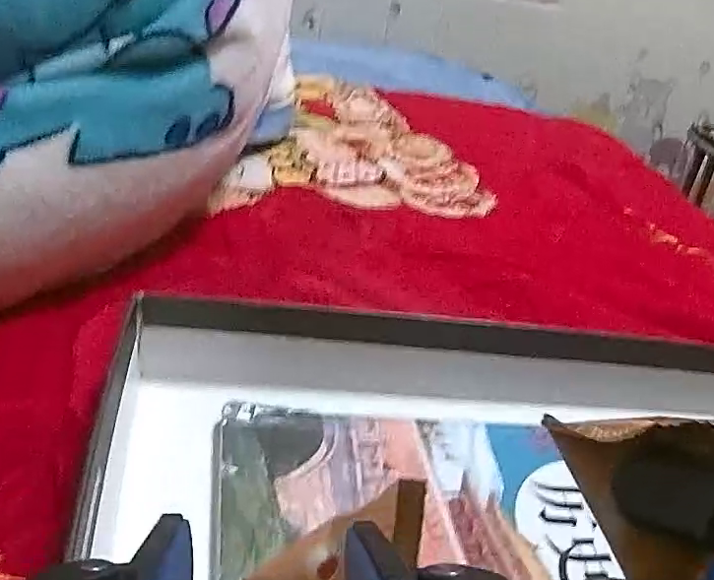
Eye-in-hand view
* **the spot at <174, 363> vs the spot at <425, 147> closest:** The spot at <174, 363>
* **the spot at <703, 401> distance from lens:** 331 millimeters
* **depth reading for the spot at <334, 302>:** 369 millimeters
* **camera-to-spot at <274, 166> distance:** 509 millimeters
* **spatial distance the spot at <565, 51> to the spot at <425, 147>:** 892 millimeters
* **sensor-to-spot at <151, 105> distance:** 314 millimeters
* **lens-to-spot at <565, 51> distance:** 1341 millimeters
